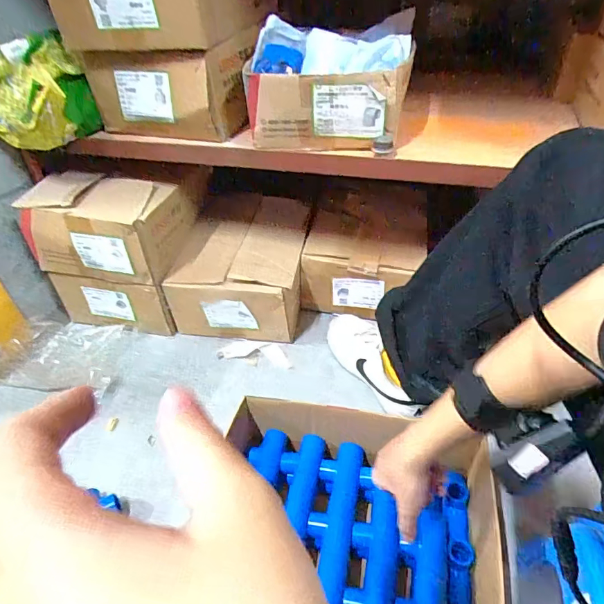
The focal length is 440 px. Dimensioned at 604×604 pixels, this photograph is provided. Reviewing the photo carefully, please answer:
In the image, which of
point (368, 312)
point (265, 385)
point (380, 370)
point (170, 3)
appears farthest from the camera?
point (368, 312)

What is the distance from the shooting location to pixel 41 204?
659mm

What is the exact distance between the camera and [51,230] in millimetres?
670

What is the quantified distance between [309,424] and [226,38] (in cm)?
53.4

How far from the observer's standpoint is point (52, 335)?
29.94 inches

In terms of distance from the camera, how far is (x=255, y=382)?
733mm

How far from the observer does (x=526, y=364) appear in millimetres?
309

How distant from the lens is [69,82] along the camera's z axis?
630 mm

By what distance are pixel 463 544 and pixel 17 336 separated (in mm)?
728

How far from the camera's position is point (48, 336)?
756 mm

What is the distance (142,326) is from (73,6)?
484mm

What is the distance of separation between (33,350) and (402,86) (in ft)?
2.298

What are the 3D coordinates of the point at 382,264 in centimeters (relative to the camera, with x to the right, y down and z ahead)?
(13.8, -6.4, 74.8)

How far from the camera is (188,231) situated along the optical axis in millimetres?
796

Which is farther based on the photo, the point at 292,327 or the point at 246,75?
the point at 292,327

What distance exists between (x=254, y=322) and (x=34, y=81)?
452 millimetres

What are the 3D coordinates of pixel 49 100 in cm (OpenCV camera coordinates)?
(-32.3, -25.8, 56.2)

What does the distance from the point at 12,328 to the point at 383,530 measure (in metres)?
0.655

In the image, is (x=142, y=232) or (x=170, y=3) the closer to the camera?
(x=170, y=3)

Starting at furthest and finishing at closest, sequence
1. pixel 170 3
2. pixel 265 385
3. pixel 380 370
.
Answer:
pixel 265 385, pixel 380 370, pixel 170 3

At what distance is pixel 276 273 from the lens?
2.386ft

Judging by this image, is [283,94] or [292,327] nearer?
[283,94]

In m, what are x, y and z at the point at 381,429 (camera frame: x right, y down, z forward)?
(0.099, 0.159, 0.550)
